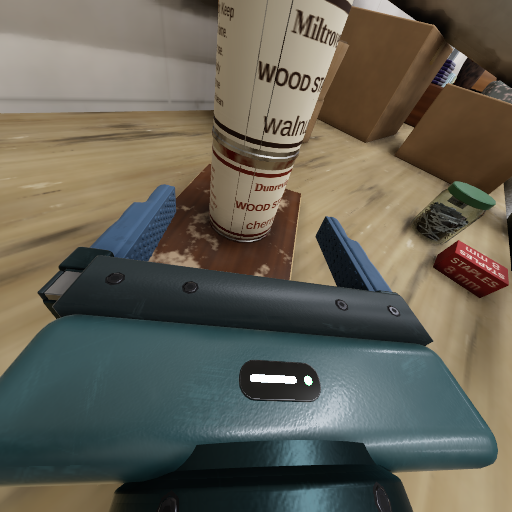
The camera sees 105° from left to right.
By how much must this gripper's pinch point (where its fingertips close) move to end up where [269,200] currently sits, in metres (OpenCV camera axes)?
(0.017, -0.027, 0.059)

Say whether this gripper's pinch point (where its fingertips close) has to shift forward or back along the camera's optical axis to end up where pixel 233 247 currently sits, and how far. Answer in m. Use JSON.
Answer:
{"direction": "forward", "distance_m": 0.091}

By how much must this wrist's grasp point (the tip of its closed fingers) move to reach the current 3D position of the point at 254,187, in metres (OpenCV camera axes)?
(0.001, -0.034, 0.040)

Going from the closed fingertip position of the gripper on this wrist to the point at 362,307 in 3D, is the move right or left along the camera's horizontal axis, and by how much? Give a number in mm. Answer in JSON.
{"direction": "right", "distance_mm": 40}

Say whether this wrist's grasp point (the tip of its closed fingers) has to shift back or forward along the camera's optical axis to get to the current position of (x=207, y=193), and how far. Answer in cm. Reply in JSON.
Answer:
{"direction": "forward", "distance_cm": 15.0}

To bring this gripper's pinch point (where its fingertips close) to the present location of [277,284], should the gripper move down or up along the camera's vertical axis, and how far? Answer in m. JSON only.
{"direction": "down", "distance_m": 0.042}

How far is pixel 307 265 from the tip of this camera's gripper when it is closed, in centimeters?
15.4

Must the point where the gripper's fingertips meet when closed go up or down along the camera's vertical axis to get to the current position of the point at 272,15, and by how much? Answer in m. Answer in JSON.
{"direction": "up", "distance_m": 0.103}

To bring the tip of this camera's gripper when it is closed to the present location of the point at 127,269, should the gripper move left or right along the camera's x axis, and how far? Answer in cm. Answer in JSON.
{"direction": "left", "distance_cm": 3.6}

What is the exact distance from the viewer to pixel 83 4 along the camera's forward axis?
1.281ft

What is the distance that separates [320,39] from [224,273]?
0.517 ft

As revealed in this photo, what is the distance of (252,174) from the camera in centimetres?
18.0

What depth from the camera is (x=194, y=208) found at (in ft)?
0.888

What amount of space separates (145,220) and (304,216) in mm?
294

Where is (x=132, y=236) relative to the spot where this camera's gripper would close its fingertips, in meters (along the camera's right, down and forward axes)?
(-0.053, 0.023, -0.060)

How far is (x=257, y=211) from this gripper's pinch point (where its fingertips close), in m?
0.067

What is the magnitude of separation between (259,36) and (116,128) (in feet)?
1.417

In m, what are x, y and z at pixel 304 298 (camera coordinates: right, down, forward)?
(0.016, 0.014, 0.066)

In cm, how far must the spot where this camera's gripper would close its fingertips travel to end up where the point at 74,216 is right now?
24.1

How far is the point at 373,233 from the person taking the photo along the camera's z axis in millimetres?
364
